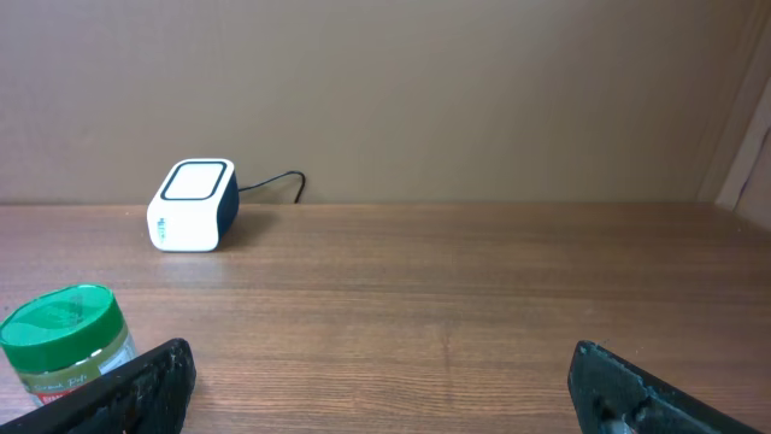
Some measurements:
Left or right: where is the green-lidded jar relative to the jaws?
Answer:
left
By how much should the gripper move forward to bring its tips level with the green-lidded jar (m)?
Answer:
approximately 0.122 m
